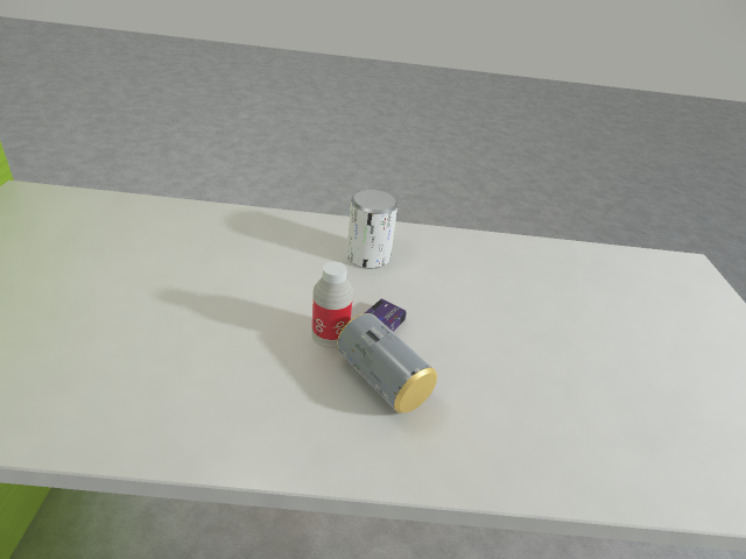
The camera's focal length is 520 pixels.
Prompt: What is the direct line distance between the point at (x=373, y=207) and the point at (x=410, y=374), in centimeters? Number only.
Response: 30.2

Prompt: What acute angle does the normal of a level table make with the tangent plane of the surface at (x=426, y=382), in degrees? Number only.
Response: 0

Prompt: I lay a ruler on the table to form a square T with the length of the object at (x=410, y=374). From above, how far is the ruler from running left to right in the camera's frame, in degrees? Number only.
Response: 43

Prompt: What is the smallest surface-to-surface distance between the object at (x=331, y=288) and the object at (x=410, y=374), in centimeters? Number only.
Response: 1.6

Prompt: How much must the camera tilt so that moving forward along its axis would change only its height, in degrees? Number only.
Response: 54

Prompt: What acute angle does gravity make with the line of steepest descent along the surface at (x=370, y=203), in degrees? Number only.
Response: 89

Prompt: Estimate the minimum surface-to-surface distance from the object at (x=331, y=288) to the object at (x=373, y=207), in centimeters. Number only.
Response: 14.1

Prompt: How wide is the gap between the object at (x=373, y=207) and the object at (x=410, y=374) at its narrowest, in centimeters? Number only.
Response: 17.0

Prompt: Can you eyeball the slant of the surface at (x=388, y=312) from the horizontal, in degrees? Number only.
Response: 0

